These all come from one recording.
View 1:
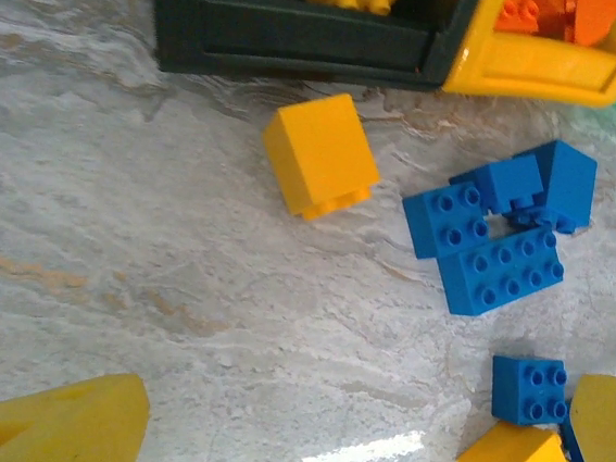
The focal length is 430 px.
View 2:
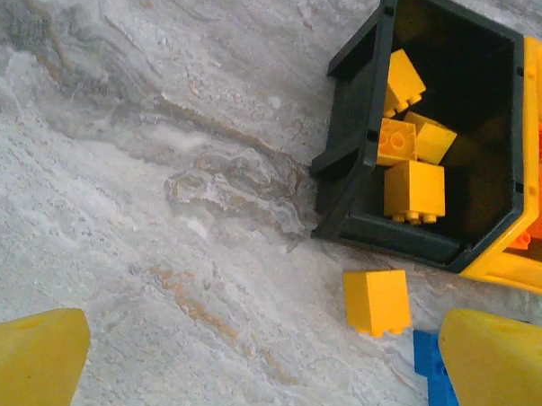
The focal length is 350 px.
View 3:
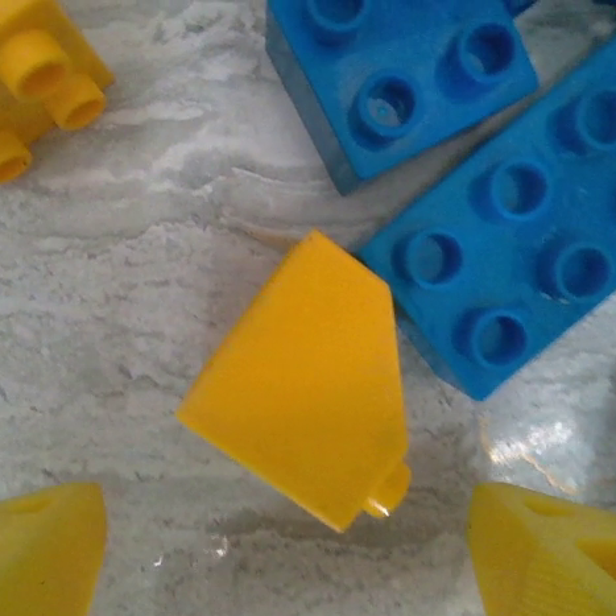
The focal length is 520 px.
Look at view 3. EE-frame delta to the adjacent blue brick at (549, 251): right: 4.0 cm; up: 4.7 cm; forward: 0.7 cm
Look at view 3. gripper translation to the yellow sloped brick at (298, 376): right: 0.2 cm; up: 3.5 cm; back: 1.0 cm
